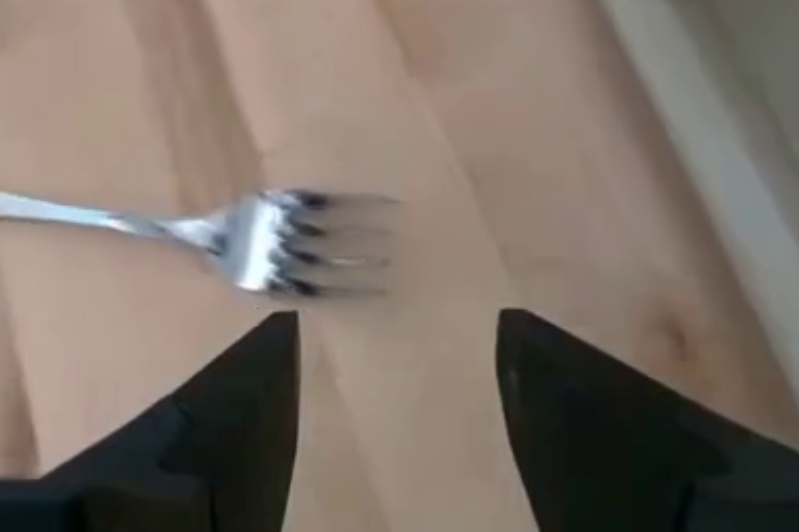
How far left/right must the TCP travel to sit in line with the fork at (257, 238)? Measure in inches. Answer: My estimate is 1.2 inches to the left.
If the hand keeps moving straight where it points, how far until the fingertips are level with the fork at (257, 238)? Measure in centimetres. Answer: Around 6.8 centimetres to go.
